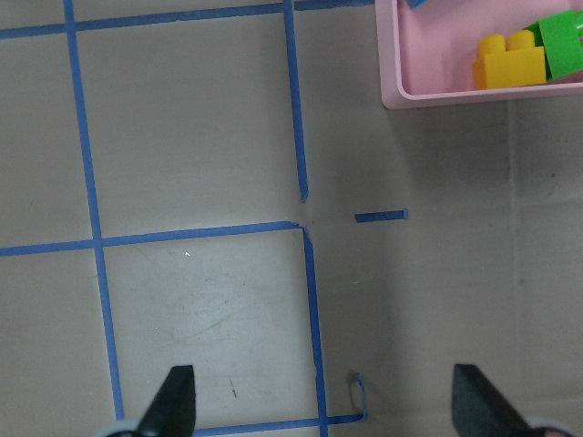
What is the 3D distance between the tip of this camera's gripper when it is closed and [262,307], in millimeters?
337

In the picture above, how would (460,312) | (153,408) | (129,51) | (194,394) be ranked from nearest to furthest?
(153,408), (194,394), (129,51), (460,312)

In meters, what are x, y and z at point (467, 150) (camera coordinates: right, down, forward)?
(0.197, -0.079, 0.478)

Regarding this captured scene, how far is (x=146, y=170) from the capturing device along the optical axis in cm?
47.6

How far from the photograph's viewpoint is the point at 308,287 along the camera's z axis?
0.490 metres

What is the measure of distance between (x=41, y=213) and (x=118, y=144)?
119mm

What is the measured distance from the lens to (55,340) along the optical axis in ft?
1.611

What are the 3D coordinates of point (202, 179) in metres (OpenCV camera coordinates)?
(-0.103, -0.046, 0.478)

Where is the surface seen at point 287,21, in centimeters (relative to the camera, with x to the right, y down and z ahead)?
(-0.7, -21.8, 46.3)

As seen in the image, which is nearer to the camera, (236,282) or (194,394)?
(194,394)

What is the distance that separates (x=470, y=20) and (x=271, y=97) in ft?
0.769

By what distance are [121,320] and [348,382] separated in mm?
275

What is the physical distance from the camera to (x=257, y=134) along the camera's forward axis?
47.4 cm

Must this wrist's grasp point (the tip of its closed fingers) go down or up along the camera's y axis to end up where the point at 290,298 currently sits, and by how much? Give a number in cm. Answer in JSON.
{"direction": "down", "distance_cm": 3.3}

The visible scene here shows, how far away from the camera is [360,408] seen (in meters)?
0.503

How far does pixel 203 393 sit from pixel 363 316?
209 mm

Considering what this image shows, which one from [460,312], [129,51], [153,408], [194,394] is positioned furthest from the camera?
[460,312]

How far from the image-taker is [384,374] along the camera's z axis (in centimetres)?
50.0

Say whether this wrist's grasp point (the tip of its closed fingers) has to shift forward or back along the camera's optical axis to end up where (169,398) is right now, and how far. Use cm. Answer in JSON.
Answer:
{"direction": "back", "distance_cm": 3.9}

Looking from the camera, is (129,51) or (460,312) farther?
(460,312)

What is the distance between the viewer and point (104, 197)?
478 mm

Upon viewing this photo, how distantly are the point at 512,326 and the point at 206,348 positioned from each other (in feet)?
1.182

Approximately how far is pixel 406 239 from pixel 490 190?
0.362 feet

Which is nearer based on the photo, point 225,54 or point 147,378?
point 225,54

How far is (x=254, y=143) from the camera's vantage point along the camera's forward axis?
475 mm

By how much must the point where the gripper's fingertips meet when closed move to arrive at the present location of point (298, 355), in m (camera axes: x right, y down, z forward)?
(-0.007, 0.102, 0.336)

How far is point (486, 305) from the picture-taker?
0.494 m
